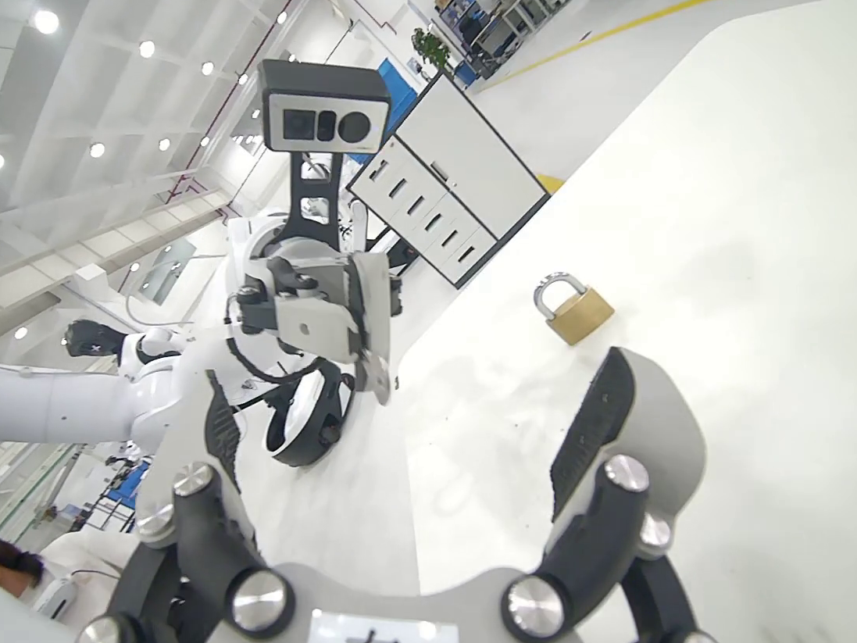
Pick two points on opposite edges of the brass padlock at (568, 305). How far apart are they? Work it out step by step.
Actual size ~ 4.3 cm
Edge pixels: (548, 326), (588, 286)
Apparent size = sqrt((588 - 548)**2 + (326 - 286)**2) = 57 px
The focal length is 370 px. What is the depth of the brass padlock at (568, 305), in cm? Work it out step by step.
Distance from the camera = focal length * actual size / apparent size = 370 * 4.3 / 57 = 27.9 cm
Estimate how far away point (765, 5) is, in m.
1.497
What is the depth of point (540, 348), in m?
0.341
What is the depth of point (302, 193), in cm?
25.0
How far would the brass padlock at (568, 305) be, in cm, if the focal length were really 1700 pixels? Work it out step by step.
Distance from the camera = focal length * actual size / apparent size = 1700 * 4.3 / 57 = 128.2 cm
